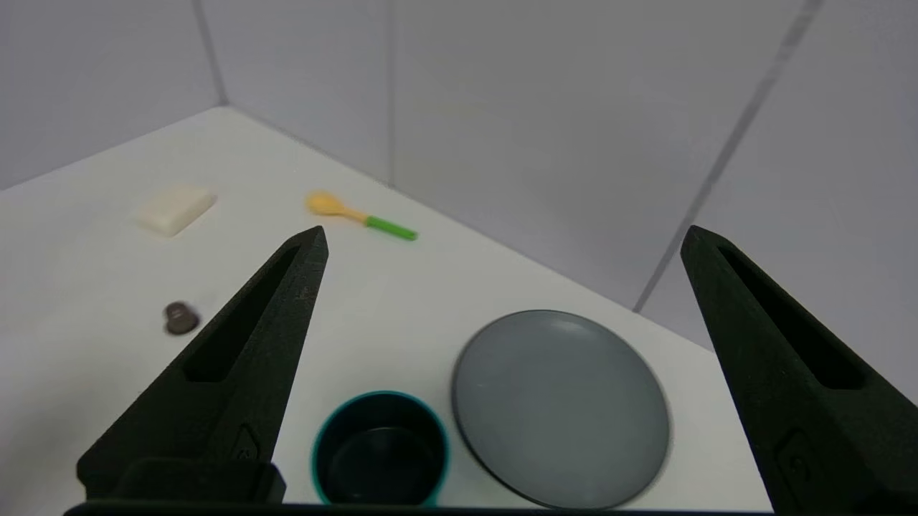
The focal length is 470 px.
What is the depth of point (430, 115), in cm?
62.9
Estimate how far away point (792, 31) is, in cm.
37.3
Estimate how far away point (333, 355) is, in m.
0.509
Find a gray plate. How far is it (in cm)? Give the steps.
Pixel: (559, 403)
Opposite edges: (466, 347), (656, 474)
Size in the image = √((656 - 466)² + (474 - 347)²) = 229 px
Physical size ≈ 22.8 cm
Distance = focal length · physical size / size in the image = 470 · 22.8 / 229 = 46.8 cm
